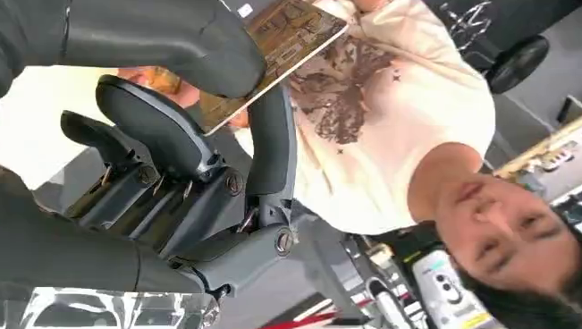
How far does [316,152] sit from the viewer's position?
759 mm

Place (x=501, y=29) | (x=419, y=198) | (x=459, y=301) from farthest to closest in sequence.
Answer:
(x=501, y=29), (x=459, y=301), (x=419, y=198)

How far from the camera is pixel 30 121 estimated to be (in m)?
0.47

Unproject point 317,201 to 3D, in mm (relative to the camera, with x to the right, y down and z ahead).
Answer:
(50, 72, 761)

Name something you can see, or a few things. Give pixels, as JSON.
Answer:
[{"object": "card", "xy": [274, 51]}]

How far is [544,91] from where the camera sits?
269.5 cm

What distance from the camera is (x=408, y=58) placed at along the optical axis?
76.0cm

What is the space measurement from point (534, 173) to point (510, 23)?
0.98m

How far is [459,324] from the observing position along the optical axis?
168.1cm

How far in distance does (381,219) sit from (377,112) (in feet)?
0.66

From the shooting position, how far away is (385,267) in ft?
6.56

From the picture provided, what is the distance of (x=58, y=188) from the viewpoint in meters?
1.63

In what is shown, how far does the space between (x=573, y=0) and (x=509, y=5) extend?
676 mm

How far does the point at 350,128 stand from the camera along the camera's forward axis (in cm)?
74.9

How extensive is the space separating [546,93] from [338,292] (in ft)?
6.91

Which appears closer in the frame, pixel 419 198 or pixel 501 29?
pixel 419 198

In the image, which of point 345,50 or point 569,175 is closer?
point 345,50

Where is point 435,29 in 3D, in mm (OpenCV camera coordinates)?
(289, -271, 793)
